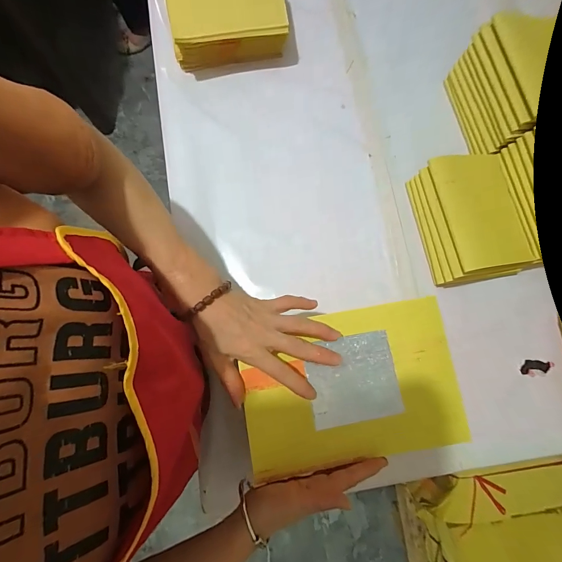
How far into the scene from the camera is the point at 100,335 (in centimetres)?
19.3

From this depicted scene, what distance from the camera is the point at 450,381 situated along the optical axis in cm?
35.4

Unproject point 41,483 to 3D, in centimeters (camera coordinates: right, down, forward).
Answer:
(-11.2, 9.5, 15.5)

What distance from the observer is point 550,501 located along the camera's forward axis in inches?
32.19

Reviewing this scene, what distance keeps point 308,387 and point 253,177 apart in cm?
35.8

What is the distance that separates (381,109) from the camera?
1.711 ft

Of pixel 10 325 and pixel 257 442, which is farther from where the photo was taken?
pixel 257 442

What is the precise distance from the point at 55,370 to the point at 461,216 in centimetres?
45.0

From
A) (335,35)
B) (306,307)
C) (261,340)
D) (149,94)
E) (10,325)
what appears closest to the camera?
(10,325)

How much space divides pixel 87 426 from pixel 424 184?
1.498 feet

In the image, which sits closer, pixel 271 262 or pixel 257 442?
pixel 257 442

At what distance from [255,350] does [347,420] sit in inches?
4.96

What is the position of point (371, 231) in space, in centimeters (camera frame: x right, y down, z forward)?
(14.1, -7.7, 51.7)

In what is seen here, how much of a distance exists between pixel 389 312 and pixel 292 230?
0.226 metres

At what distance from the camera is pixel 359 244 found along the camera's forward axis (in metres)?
0.520

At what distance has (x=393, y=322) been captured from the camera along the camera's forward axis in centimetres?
36.5

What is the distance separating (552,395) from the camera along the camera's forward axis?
0.429m

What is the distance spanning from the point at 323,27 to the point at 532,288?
52.8 cm

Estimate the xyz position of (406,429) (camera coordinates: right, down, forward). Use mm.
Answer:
(132, 155, 347)

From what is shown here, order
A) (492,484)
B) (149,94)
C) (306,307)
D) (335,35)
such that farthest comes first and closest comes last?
(149,94) → (492,484) → (335,35) → (306,307)

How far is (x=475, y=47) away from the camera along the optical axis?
18.38 inches

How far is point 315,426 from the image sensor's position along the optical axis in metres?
0.344

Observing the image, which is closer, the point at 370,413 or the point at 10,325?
the point at 10,325
